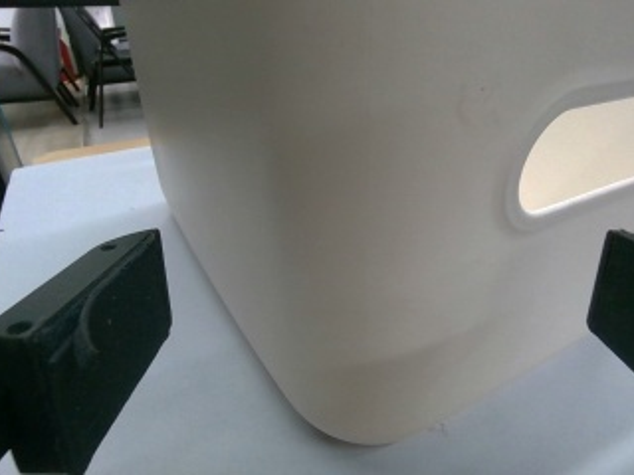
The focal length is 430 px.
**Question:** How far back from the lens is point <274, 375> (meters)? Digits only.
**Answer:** 0.174

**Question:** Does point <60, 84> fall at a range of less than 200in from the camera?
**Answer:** yep

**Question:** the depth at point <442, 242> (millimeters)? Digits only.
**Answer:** 110

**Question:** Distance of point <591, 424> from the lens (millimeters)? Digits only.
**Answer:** 160

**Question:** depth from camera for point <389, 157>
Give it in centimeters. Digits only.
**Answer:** 9.3

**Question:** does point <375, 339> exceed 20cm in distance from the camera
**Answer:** nope

